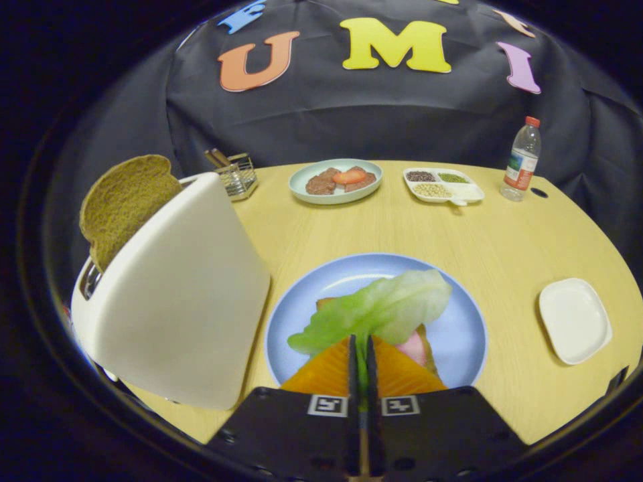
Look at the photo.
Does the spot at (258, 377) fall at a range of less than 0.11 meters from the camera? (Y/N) N
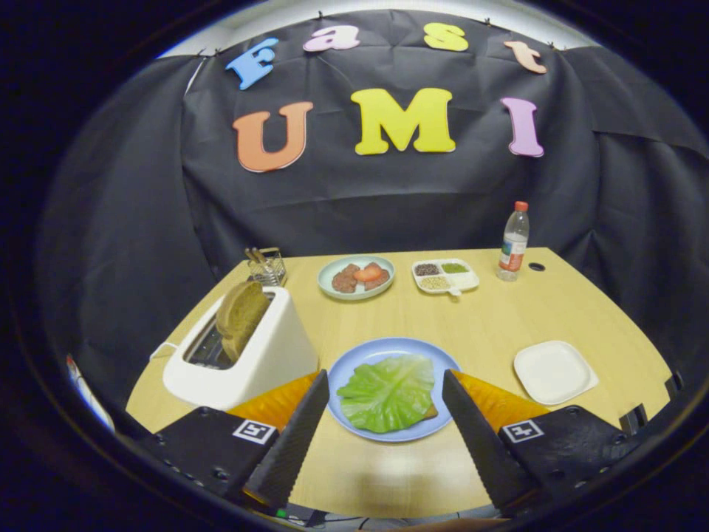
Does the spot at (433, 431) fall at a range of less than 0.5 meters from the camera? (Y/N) Y
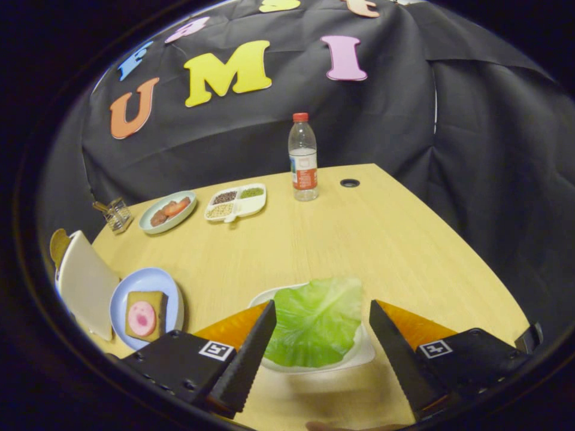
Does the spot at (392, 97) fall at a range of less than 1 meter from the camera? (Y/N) Y
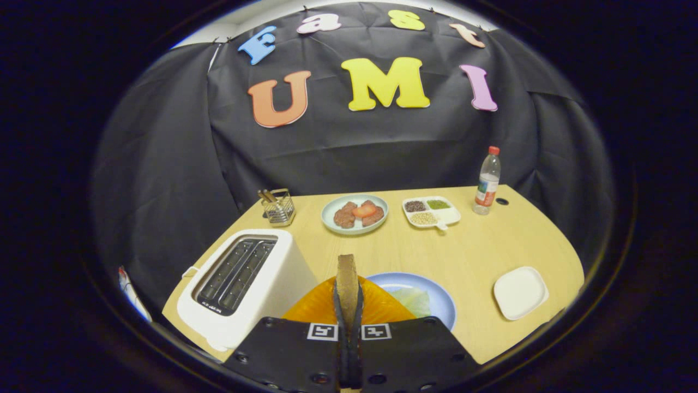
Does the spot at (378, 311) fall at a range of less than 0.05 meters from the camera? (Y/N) N
